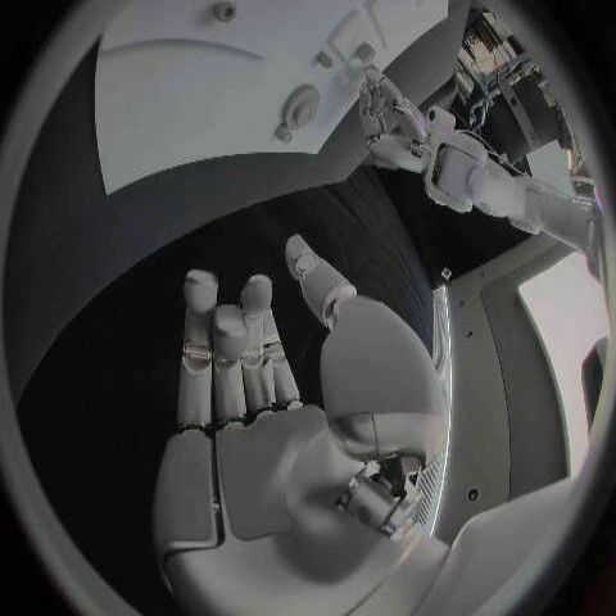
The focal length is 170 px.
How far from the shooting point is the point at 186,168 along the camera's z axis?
0.157m

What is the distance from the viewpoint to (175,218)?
0.204m

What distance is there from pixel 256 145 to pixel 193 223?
0.147m

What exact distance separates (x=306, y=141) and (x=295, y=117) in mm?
105

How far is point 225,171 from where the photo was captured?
0.214m

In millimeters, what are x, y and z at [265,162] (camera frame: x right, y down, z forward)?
(-67, -207, 265)

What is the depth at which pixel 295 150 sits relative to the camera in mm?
287

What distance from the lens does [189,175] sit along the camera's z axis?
16.8cm

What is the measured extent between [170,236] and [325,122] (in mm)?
323

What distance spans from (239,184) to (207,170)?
86 mm

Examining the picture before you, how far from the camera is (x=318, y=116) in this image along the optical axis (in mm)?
231

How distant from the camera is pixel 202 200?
0.738ft

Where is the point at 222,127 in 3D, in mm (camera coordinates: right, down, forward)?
(-90, -162, 142)

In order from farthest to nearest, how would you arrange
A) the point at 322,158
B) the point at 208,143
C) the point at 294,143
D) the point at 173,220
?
the point at 322,158 > the point at 294,143 > the point at 173,220 > the point at 208,143

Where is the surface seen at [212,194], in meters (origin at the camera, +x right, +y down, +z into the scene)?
(-0.144, -0.144, 0.232)

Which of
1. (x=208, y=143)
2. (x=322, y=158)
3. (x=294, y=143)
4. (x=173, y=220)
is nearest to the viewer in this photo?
(x=208, y=143)

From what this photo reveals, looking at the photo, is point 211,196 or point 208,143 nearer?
point 208,143

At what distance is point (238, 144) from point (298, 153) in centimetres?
17.4

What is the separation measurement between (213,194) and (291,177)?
0.223 meters

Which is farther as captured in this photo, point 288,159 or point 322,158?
point 322,158

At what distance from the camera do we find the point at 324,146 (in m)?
0.352

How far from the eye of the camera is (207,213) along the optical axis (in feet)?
0.853
